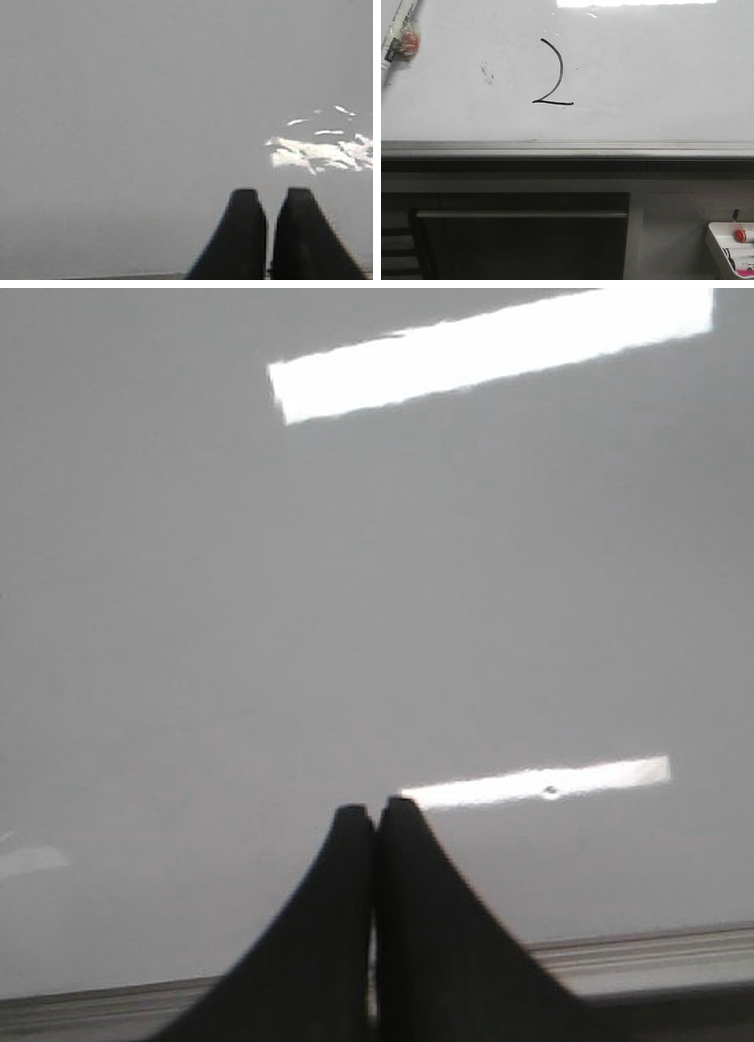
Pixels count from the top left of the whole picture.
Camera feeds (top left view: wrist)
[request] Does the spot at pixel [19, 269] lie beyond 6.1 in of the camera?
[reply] yes
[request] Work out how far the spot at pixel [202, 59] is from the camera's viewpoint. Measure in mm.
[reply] The camera is 276 mm from the spot at pixel [202, 59].
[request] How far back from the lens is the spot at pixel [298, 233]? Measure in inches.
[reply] About 3.8 in.
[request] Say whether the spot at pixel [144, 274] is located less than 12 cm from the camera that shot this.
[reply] no
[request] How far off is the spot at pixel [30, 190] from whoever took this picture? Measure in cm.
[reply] Approximately 27.7 cm.
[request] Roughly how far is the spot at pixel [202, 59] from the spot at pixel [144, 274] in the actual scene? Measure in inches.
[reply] roughly 3.4 in
